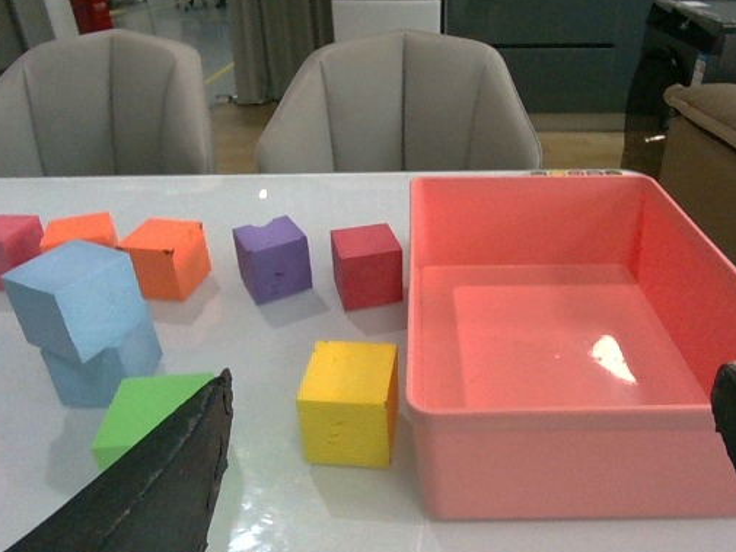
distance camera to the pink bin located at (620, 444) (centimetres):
31.7
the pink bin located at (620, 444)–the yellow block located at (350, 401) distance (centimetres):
16.3
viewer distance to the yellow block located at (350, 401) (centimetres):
37.7
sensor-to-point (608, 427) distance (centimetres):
30.8
